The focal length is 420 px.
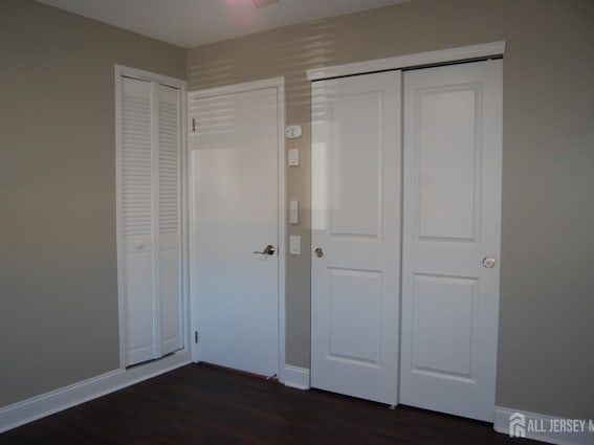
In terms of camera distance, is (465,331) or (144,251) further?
(144,251)

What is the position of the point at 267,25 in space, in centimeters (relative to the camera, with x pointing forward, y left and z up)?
(290, 20, 136)

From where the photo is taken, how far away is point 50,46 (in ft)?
8.24

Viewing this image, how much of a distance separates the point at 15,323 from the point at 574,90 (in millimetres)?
3285

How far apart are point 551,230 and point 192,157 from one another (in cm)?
251

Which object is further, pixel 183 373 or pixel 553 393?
pixel 183 373

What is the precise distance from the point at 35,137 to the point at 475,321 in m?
2.78

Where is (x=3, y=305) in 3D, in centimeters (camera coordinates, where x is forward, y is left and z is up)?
(234, 166, -47)

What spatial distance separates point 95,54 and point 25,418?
2.28 metres

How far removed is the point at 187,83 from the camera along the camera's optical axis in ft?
11.0

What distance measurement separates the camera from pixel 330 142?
279 centimetres

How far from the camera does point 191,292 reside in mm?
3408

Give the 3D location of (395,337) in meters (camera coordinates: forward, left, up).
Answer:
(2.65, -0.61, -0.72)

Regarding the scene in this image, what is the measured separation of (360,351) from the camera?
9.03 ft

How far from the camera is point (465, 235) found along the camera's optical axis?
2.46m

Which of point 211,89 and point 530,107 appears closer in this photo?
point 530,107

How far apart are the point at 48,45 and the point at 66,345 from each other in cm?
185

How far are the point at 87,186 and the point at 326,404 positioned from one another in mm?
2090

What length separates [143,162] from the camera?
303cm

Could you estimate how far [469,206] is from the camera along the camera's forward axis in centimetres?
245

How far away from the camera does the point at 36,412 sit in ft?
8.10
